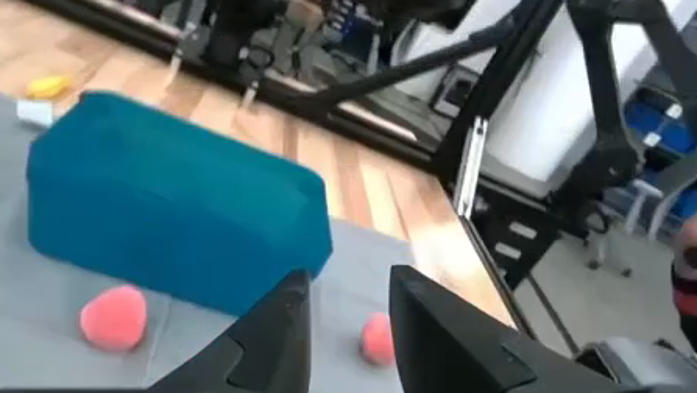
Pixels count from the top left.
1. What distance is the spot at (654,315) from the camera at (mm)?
Seen from the camera, the spot at (654,315) lies at a depth of 3402mm.
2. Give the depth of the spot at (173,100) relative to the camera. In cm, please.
In this image, the depth of the spot at (173,100) is roughly 57.7cm.
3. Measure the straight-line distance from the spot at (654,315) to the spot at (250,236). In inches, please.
The spot at (654,315) and the spot at (250,236) are 148.6in apart.
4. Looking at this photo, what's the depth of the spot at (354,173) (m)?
The estimated depth of the spot at (354,173) from the camera is 0.654m.
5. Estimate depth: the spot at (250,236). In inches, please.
Relative to the camera, the spot at (250,236) sits at a depth of 11.5in.
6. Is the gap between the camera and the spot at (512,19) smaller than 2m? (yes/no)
Yes.
